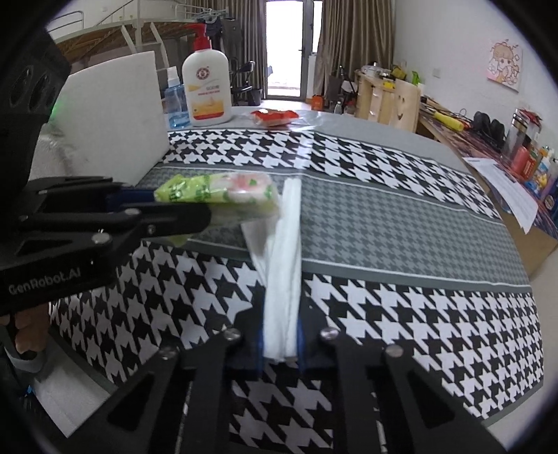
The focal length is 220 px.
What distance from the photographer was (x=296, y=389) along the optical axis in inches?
3.62

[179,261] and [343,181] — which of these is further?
[343,181]

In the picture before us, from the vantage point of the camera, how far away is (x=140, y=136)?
196 millimetres

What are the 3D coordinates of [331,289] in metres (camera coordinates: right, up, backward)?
(0.033, -0.033, -0.132)

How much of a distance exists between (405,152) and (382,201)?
0.163m

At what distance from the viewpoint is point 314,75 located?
2.643m

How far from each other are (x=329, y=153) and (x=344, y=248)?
0.150m

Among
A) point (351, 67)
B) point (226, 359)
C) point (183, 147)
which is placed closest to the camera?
point (226, 359)

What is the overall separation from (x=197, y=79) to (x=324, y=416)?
0.422 meters

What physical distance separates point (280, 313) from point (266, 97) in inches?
149.87

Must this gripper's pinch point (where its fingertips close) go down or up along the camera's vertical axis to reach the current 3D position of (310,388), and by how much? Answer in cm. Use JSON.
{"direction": "down", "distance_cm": 4.4}

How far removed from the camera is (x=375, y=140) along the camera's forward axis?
29.4 centimetres

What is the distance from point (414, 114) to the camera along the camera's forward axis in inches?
20.91

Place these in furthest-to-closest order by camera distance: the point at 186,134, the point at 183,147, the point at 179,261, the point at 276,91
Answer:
the point at 276,91, the point at 186,134, the point at 183,147, the point at 179,261

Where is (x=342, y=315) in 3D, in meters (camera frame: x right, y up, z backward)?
(0.039, -0.047, -0.120)

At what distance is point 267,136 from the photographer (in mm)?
284

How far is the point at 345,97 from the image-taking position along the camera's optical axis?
7.175ft

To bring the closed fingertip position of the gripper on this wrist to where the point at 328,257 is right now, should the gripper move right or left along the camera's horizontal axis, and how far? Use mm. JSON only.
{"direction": "right", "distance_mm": 34}

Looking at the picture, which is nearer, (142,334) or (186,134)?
(142,334)

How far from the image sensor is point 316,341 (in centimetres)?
7.6

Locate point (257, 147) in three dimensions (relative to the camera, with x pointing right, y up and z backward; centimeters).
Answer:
(-2.9, 11.8, -26.1)

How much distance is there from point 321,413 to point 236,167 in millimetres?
235

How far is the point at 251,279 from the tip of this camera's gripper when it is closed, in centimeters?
2.3

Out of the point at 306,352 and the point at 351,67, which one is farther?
the point at 351,67

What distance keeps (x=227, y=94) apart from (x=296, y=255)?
0.329m

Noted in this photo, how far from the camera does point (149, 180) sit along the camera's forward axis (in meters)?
0.218

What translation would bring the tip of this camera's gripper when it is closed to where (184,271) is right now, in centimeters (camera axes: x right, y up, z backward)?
(-6.8, 1.3, -1.0)
